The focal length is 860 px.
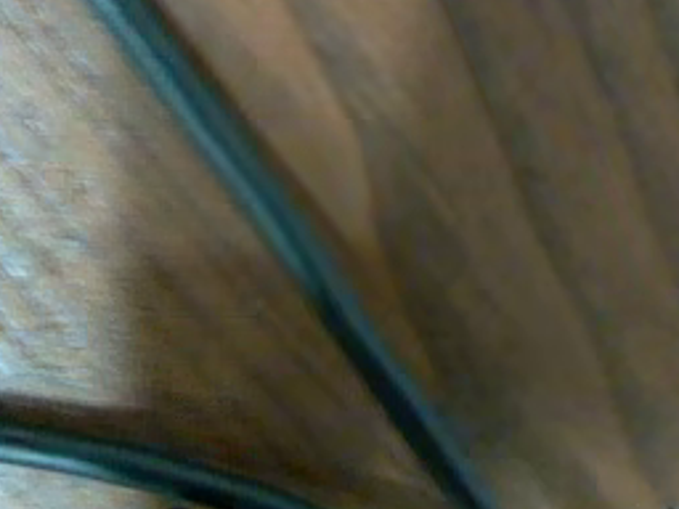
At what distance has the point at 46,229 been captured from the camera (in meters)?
0.092

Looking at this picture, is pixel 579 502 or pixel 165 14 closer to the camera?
pixel 165 14

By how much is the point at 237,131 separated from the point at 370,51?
0.055 ft

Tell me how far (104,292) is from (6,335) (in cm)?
1.1

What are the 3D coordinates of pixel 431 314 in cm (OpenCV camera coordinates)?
(1.1, 0.7, 10.4)

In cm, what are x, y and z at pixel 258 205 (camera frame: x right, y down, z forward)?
(-0.9, -0.5, 9.6)

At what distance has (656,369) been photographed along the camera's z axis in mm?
114

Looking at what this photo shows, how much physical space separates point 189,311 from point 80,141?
21mm

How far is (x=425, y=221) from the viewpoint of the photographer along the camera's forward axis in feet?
0.331

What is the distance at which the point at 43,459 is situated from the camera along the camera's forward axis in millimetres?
98

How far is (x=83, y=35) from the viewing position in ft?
0.289

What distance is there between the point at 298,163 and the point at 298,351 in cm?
2.2

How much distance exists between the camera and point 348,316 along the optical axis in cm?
10.2

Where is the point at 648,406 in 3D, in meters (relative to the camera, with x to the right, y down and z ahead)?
(0.043, 0.021, 0.115)

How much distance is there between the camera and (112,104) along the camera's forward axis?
0.297 feet

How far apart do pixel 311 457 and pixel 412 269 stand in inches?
1.03

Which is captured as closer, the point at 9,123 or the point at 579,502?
the point at 9,123

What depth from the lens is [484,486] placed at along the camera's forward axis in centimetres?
11.2

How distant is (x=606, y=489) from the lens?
0.383 ft

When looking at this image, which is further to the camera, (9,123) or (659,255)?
(659,255)
